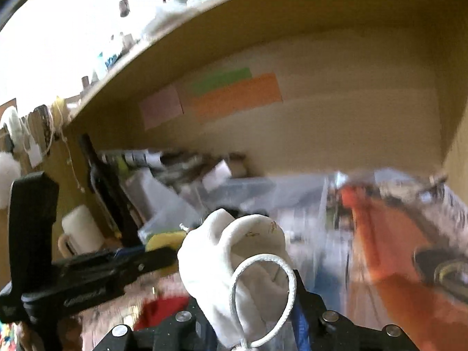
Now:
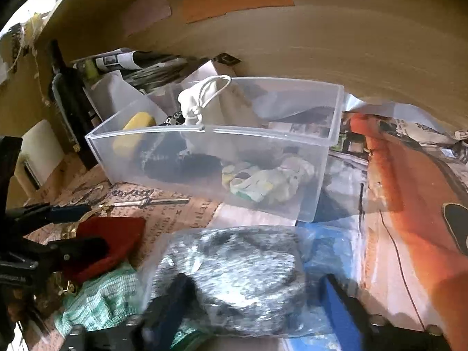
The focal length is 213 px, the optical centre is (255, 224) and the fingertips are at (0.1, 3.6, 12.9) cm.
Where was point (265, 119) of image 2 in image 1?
[274, 208]
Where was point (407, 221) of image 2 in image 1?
[382, 273]
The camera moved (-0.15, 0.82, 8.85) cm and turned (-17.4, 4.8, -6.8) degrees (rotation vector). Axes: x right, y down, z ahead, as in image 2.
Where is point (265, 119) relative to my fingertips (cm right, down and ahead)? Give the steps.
Match in image 1: (274, 208)
Lens distortion: too large to triangulate
Estimated depth ≈ 28.3 cm
Right of the camera ≈ 1.4 cm
Down from the camera ≈ -15.2 cm
From the fingertips = (right, down, depth) − fingertips = (1.4, -15.2, 28.3) − (0.1, 3.6, 12.9) = (1.3, -18.8, 15.4) cm
Is that point where the fingertips would close? no
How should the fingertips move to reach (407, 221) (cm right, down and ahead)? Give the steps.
Match in image 1: (382, 273)
Lens distortion: too large to triangulate
Estimated depth ≈ 14.5 cm
Right of the camera ≈ 12.7 cm
Down from the camera ≈ -0.2 cm
From the fingertips = (right, down, depth) − fingertips = (12.7, -0.2, 14.5) − (0.1, 3.6, 12.9) = (12.6, -3.8, 1.6) cm
Is that point where the fingertips would close? no
